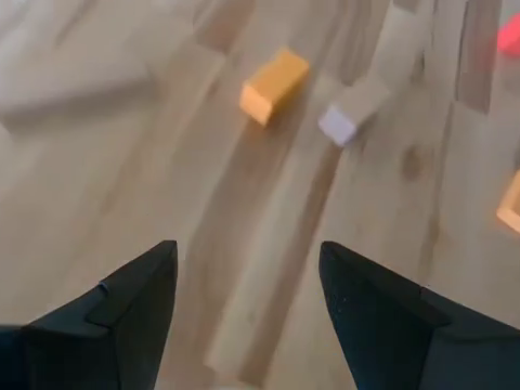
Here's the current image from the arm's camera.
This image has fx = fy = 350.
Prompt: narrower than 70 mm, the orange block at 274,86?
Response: yes

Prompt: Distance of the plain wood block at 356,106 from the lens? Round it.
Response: 30 cm

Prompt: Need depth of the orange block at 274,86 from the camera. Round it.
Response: 29 cm

